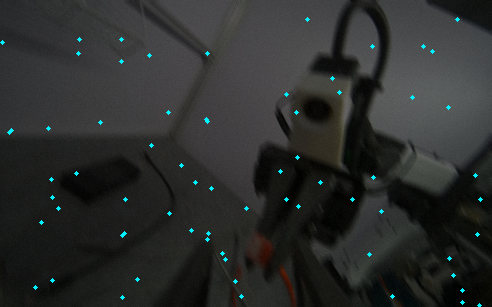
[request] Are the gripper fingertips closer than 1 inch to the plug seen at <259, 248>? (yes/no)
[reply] yes
